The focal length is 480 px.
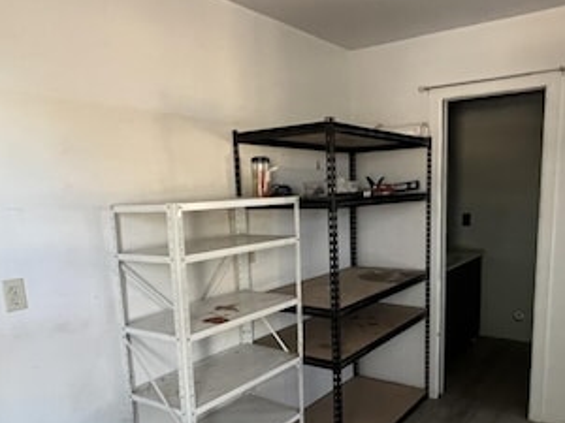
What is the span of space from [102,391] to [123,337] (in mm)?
224

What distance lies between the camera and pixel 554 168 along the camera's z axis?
259 centimetres

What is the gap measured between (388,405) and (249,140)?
1.84 meters

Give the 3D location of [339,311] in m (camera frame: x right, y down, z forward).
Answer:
(0.29, 0.50, 2.28)

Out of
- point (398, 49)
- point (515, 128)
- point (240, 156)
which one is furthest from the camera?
point (515, 128)

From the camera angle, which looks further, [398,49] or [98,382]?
[398,49]

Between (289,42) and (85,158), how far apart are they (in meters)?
1.46

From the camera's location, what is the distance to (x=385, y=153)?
10.7ft

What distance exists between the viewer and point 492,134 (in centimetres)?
427

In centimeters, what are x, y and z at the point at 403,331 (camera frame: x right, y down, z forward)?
(81, 81, 303)

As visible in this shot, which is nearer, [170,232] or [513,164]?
[170,232]

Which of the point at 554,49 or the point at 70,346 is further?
the point at 554,49

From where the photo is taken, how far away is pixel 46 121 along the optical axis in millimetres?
1757

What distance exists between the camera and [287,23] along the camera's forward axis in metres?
2.82

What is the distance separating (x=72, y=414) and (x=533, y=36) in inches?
112

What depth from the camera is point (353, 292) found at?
263cm

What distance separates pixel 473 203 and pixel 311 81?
2.22m

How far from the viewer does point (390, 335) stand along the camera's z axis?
2682mm

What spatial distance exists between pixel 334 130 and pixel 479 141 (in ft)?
8.76

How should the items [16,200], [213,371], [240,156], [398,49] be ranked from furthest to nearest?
[398,49] → [240,156] → [213,371] → [16,200]

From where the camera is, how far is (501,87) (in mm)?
2756

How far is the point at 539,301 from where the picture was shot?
104 inches

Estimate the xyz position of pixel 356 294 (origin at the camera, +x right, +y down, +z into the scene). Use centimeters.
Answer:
(42, 47, 259)
